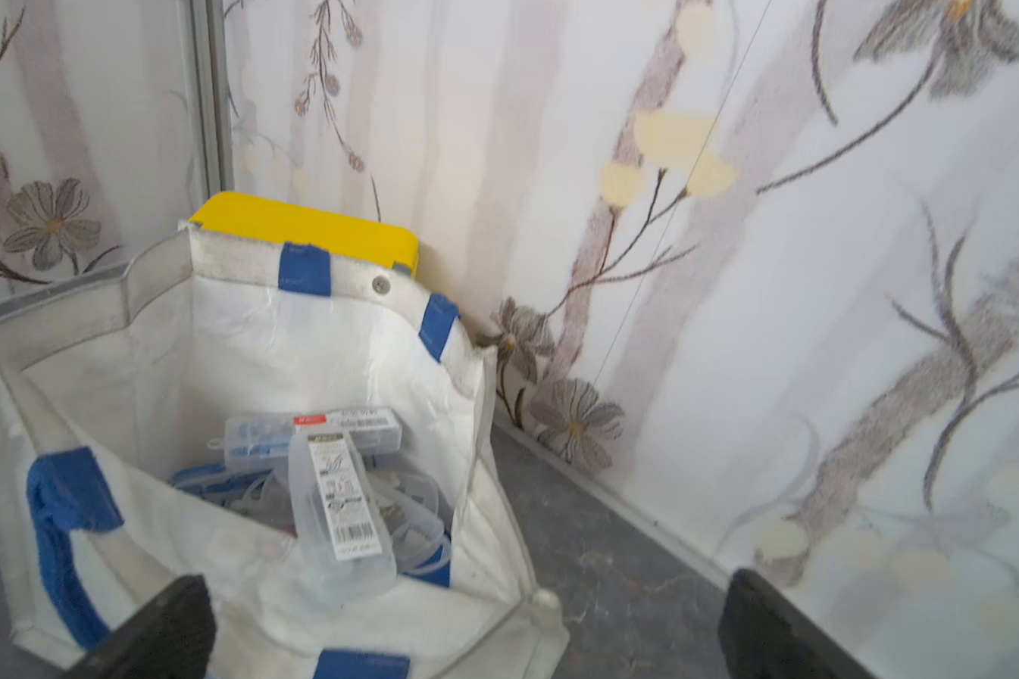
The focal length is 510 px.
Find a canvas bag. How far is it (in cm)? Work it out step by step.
Location: (101, 383)
Edge pixels: (4, 588), (494, 465)
Span in the image = sqrt((494 - 4)^2 + (588 - 465)^2) = 505 px
Real span ≈ 29.0 cm
Depth = focal length * real span / span in the image = 510 * 29.0 / 505 = 29.3 cm
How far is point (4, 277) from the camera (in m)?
0.576
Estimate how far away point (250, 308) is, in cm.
35.7
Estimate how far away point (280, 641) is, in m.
0.232
